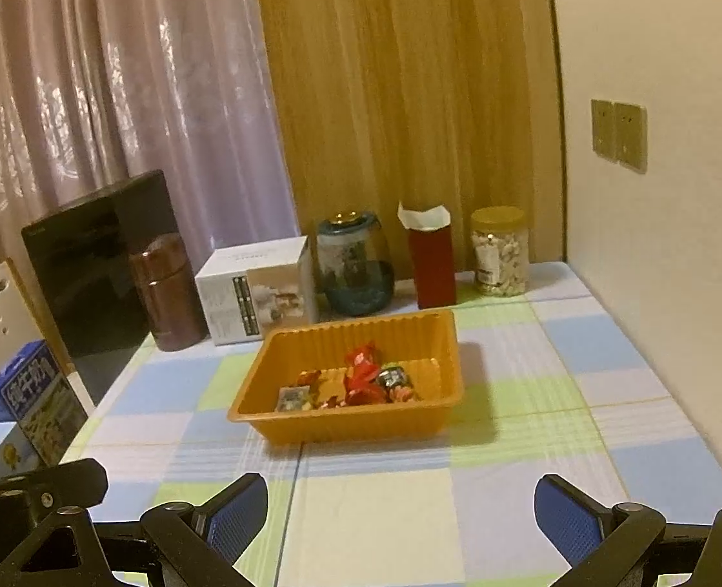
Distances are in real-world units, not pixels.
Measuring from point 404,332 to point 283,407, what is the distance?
0.20 meters

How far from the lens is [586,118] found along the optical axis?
0.70 metres

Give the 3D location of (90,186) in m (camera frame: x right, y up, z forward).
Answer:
(-1.084, 0.462, 1.698)

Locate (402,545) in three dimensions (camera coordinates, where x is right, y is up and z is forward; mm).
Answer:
(37, -233, 405)

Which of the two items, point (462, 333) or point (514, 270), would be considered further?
point (514, 270)

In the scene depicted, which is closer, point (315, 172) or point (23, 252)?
point (315, 172)

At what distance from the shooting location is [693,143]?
1.340 feet

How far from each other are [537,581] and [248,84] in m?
1.68

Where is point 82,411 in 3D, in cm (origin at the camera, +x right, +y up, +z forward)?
(-75.3, -28.4, 111.5)

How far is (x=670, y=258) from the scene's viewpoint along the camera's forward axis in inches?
19.85

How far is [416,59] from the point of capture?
778 mm

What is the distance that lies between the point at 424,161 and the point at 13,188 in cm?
188.0

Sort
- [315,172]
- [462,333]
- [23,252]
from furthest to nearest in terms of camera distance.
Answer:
[23,252] > [315,172] > [462,333]

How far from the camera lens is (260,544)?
434 mm

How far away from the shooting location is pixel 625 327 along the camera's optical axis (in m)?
0.66

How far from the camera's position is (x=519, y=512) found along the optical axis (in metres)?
0.41

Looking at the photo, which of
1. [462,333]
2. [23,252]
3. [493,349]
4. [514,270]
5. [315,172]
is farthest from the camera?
[23,252]

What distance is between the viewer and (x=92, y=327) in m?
1.11

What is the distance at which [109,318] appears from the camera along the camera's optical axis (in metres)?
1.09

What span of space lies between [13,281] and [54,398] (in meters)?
0.71

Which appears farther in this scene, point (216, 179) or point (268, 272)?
point (216, 179)

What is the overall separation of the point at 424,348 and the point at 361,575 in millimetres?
358

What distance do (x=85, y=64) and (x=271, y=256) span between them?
4.608 ft
